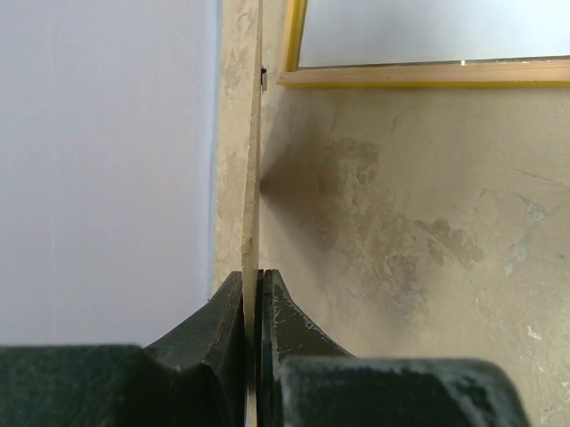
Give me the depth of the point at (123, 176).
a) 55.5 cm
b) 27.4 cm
a)
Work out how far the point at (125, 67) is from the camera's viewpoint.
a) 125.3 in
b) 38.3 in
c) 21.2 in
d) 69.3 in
c)
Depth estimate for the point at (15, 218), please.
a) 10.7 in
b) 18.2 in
b)
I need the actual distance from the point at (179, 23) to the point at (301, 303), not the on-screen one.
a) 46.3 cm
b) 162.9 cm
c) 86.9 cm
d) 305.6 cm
a)
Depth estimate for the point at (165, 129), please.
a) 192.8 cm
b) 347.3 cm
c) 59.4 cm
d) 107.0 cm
c)
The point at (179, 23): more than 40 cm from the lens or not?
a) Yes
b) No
a)
